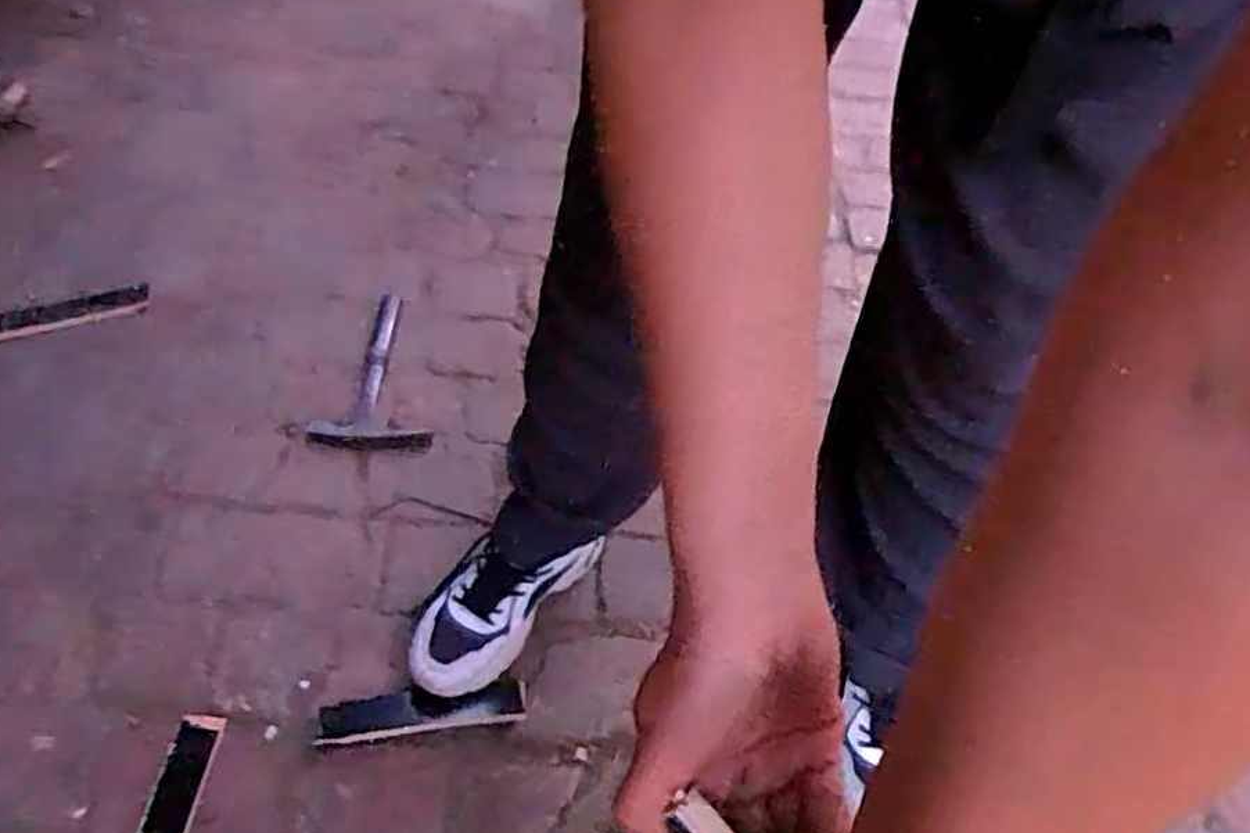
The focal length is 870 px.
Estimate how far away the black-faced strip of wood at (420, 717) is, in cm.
87.8
